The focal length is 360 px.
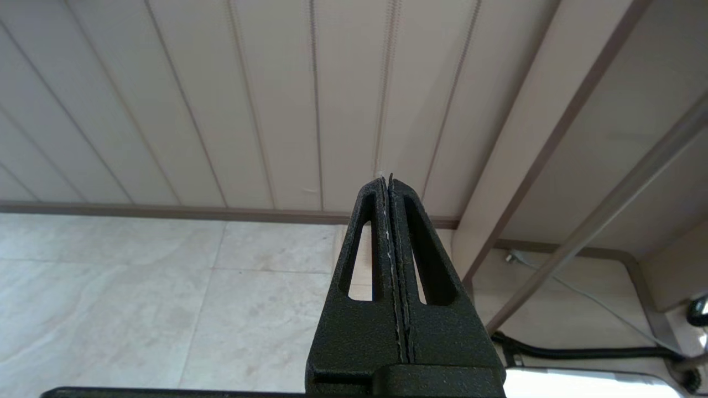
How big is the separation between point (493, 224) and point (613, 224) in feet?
1.189

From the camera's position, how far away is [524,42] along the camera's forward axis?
0.566 m

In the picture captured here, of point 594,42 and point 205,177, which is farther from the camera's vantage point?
point 205,177

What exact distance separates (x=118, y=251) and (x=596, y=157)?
1.061 metres

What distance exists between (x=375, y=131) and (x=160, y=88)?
39.6cm

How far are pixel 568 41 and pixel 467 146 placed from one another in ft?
0.950

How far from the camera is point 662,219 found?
2.618 feet

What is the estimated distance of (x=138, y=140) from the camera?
0.731m

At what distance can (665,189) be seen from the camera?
0.733 meters

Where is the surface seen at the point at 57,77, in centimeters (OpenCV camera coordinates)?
(-51.5, -21.7, 62.0)

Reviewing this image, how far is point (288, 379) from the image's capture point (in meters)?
0.714

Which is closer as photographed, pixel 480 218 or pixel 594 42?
pixel 594 42

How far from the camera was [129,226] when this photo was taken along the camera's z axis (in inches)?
35.50

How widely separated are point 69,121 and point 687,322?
136.6 centimetres

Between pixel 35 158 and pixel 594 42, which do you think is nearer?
pixel 594 42

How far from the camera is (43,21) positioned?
1.789 ft

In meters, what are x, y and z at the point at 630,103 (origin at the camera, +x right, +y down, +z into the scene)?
(0.445, -0.164, 0.591)

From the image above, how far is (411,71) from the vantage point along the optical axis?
608 millimetres

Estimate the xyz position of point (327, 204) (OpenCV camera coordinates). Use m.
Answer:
(-0.072, 0.001, 0.899)

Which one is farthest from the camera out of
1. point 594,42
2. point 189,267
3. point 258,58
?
point 189,267

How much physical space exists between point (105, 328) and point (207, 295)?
210 millimetres

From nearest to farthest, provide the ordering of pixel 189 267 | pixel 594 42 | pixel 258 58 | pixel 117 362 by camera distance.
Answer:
1. pixel 594 42
2. pixel 258 58
3. pixel 117 362
4. pixel 189 267

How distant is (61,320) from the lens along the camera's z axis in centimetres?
76.7
